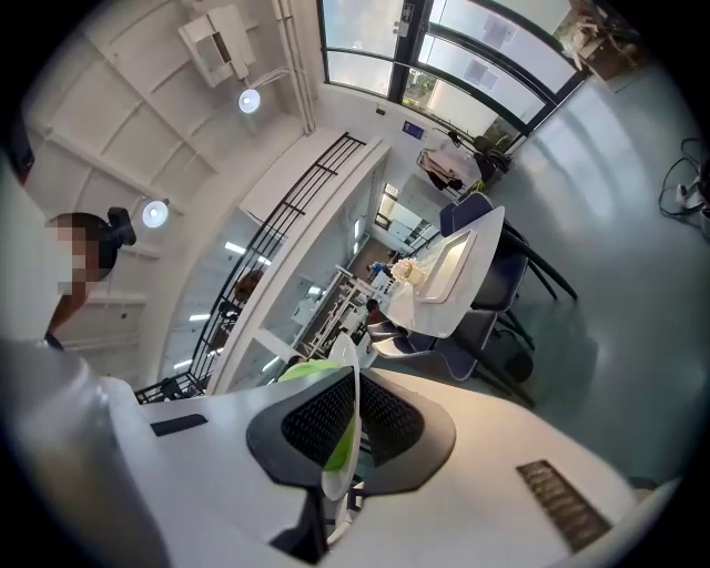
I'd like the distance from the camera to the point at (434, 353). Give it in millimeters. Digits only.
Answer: 609
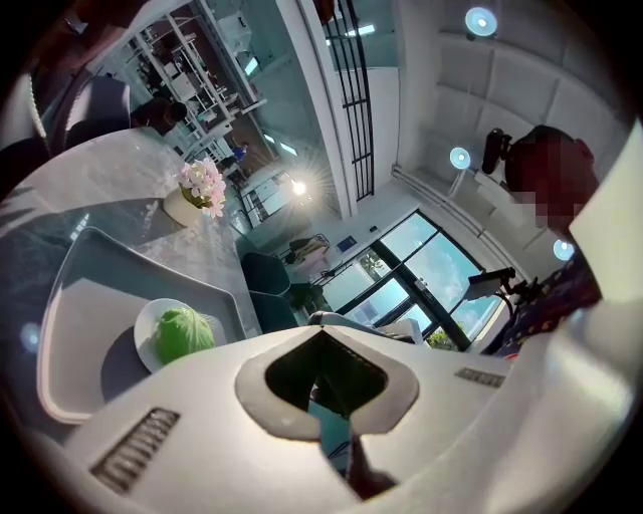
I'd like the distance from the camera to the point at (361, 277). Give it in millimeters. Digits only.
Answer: 3677
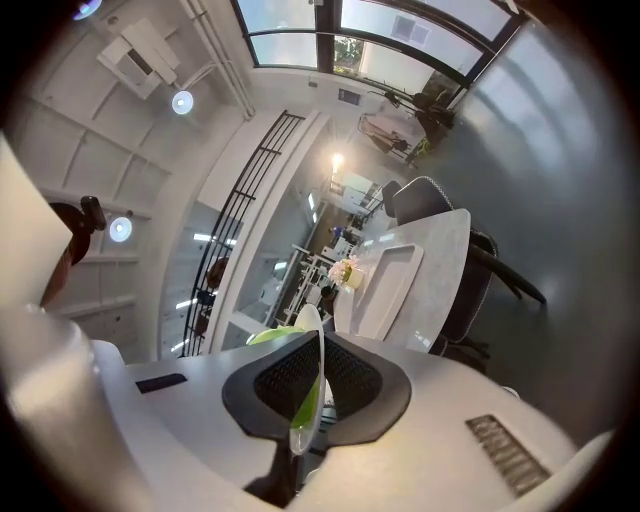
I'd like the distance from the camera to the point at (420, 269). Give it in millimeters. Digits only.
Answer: 391
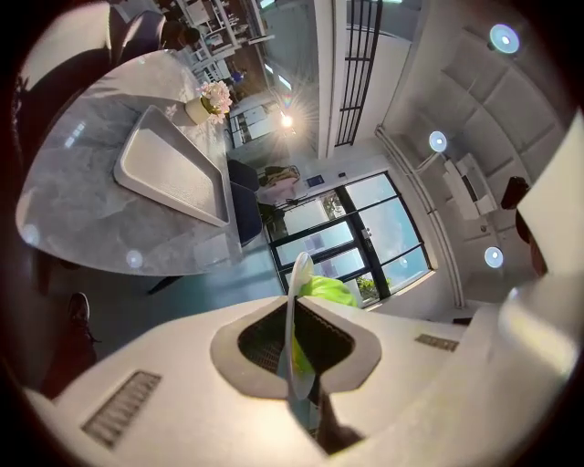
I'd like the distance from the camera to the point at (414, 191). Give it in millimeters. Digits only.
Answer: 3231
